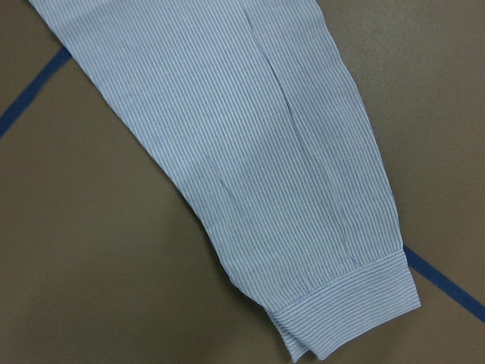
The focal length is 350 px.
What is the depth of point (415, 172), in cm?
25.5
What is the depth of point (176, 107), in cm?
24.2
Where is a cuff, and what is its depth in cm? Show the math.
Pixel: (373, 295)
Edges: (294, 337), (412, 276)
Span in pixels = sqrt((412 - 294)**2 + (337 - 276)**2) = 133 px
Actual span ~ 9.3 cm
Depth = focal length * actual span / span in pixels = 350 * 9.3 / 133 = 24.5 cm
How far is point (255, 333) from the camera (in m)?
0.24
